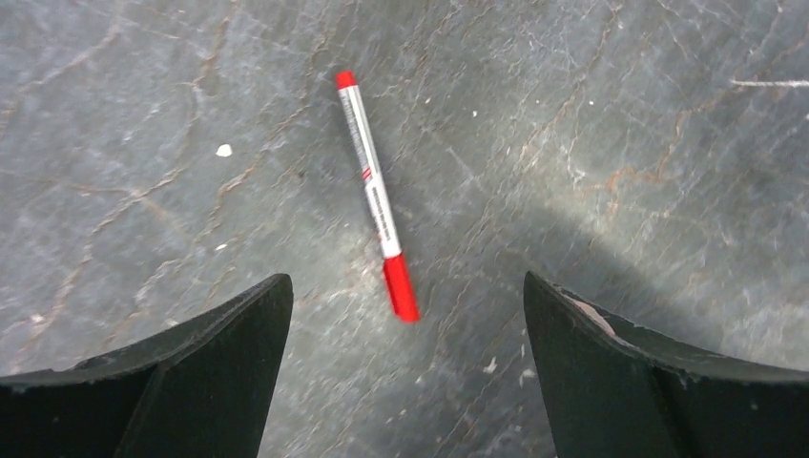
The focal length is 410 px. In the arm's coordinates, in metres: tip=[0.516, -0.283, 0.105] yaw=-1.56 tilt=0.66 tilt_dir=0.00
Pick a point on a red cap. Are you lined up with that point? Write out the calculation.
Red cap: at (394, 267)
Spot straight below the gripper: (405, 228)
Error right in the picture ≈ -0.006 m
Error up in the picture ≈ -0.021 m
Picture right, in the arm's axes = (cos(yaw), sin(yaw)) = (cos(-1.56), sin(-1.56)) = (0.011, -1.000)
Picture up, in the arm's axes = (-sin(yaw), cos(yaw)) = (1.000, 0.011)
Move = error right × picture right + error up × picture up = -0.006 × (0.011, -1.000) + (-0.021) × (1.000, 0.011) = (-0.021, 0.006) m
Target = tip + move = (0.516, -0.283) + (-0.021, 0.006) = (0.495, -0.277) m
Distance to move = √((-0.021)² + 0.006²) = 0.022 m
Lined up (within 0.02 m)? 0.022 ≥ 0.02, so no
